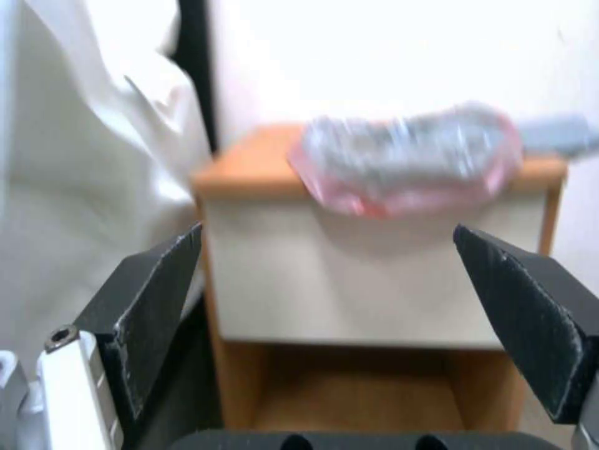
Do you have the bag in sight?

Yep.

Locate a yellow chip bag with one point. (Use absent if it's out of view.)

absent

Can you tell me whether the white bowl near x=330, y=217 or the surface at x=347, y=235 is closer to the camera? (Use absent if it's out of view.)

absent

